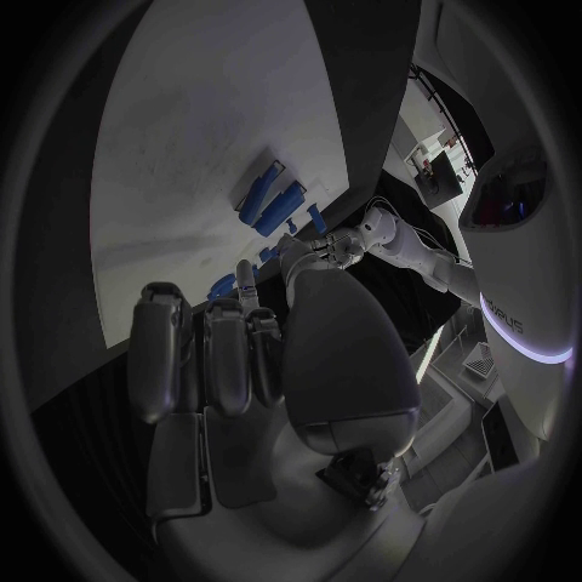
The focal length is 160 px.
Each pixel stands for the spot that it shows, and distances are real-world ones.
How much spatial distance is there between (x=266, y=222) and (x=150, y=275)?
0.15 metres

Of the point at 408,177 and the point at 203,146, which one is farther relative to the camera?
the point at 408,177

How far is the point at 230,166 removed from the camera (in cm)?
11.8

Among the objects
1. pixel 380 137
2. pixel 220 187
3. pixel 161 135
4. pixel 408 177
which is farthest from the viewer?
pixel 408 177

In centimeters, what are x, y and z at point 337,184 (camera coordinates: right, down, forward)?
(10.8, -18.1, 31.4)

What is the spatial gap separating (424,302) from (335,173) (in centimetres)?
149.8

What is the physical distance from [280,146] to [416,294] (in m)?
1.62

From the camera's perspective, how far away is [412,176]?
1.15 m

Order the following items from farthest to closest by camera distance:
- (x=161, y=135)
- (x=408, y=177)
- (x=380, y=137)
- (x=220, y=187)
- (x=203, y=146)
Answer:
1. (x=408, y=177)
2. (x=380, y=137)
3. (x=220, y=187)
4. (x=203, y=146)
5. (x=161, y=135)

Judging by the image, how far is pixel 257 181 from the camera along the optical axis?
0.15 metres

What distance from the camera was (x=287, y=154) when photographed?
14.7cm

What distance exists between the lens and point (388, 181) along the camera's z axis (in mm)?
1129

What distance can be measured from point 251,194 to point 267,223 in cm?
4.7

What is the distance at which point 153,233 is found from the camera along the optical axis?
11.4cm

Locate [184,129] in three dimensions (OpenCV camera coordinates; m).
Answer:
(-0.060, -0.076, 0.067)

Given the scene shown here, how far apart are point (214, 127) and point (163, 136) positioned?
0.108ft

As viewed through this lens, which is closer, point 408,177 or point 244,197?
point 244,197

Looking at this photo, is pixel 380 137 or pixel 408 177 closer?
pixel 380 137

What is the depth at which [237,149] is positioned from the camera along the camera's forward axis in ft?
0.35

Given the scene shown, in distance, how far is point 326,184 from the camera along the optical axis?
0.28 m

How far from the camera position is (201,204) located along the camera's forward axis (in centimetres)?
13.2

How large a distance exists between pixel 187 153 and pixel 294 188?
0.12 meters

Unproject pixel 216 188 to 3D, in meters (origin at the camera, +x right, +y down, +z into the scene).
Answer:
(-0.064, -0.073, 0.129)
